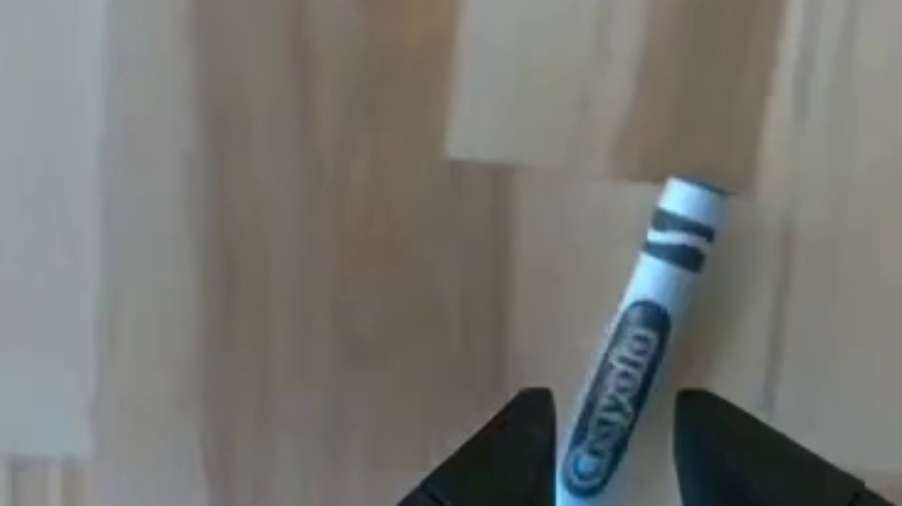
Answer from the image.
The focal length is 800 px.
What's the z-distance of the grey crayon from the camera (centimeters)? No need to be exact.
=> 11 cm.
